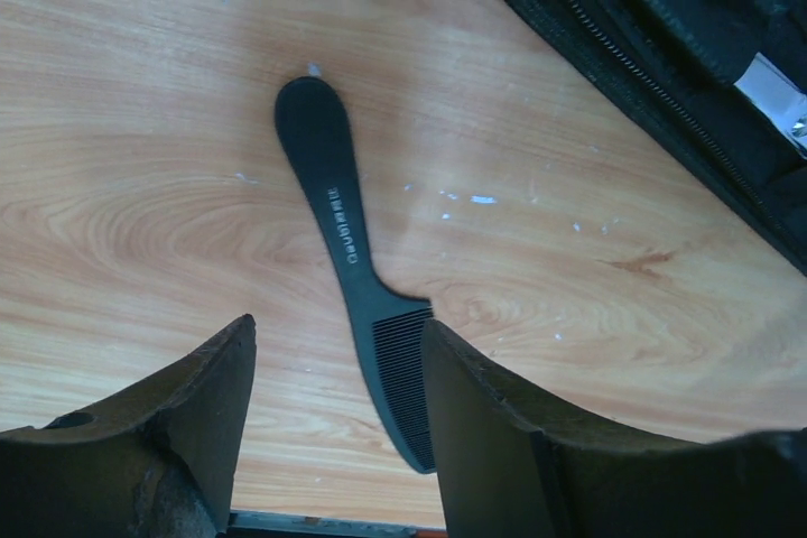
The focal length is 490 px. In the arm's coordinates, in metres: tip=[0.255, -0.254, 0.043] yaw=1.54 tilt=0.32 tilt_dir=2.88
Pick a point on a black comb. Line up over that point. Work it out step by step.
Black comb: at (387, 314)
Spot straight below the gripper: (330, 271)
Gap right in the picture ≈ 0.022 m
Gap up in the picture ≈ -0.019 m
Picture right, in the arm's axes = (cos(yaw), sin(yaw)) = (cos(1.54), sin(1.54)) = (0.031, 1.000)
Picture up, in the arm's axes = (-sin(yaw), cos(yaw)) = (-1.000, 0.031)
Move = gap right · picture right + gap up · picture up = 0.022 · (0.031, 1.000) + (-0.019) · (-1.000, 0.031) = (0.020, 0.021) m
New position = tip + move = (0.255, -0.254) + (0.020, 0.021) = (0.275, -0.233) m
Distance to move = √(0.020² + 0.021²) = 0.029 m
Lined up before moving (within 0.02 m)? 0.029 ≥ 0.02, so no
